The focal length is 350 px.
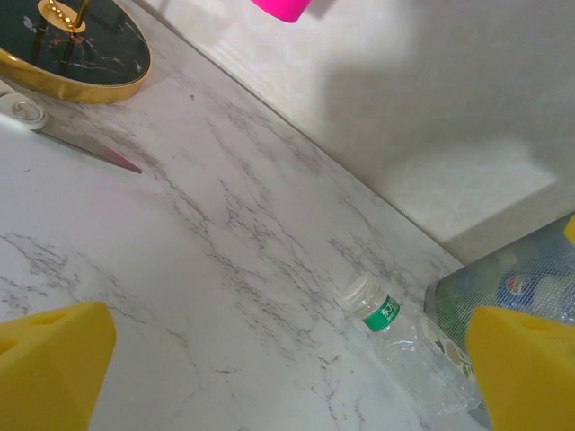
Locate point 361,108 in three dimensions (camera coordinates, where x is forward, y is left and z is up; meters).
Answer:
(0.490, -0.105, 0.148)

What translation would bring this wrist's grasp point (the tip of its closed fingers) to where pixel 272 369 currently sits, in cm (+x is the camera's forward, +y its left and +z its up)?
(18.6, 1.2, -9.5)

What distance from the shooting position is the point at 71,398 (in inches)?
3.13

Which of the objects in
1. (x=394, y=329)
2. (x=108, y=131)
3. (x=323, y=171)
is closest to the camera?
(x=108, y=131)

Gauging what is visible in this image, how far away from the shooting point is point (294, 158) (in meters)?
0.469

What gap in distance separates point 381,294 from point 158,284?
8.83 inches

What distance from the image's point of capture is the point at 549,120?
474 mm

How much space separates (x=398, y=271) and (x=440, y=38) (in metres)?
0.304

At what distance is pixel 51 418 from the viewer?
0.241 ft

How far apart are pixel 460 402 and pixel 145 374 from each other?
296 mm

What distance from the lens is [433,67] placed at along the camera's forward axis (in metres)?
0.439

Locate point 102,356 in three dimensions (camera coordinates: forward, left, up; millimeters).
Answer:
(92, 48, -38)

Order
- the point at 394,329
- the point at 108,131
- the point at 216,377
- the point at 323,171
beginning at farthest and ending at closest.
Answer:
1. the point at 323,171
2. the point at 394,329
3. the point at 108,131
4. the point at 216,377

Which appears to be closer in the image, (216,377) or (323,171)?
(216,377)

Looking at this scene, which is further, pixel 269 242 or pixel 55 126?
pixel 269 242

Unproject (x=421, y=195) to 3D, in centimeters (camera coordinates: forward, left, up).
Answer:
(59.6, -23.0, 3.2)

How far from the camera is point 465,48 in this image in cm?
41.7

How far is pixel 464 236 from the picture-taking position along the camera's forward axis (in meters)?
0.659

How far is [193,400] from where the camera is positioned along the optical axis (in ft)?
0.753

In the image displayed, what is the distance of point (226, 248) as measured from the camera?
0.315 m

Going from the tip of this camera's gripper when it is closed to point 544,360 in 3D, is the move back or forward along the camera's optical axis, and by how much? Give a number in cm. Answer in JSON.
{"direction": "back", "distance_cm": 2.7}

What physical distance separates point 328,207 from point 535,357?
0.394 m

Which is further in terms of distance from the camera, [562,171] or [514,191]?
[514,191]

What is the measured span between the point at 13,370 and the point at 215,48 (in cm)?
46.0

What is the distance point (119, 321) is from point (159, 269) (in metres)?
0.048

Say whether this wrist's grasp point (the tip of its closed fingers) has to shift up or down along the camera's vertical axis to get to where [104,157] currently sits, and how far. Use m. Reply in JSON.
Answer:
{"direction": "up", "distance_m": 0.074}

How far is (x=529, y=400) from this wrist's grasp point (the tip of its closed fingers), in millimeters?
55
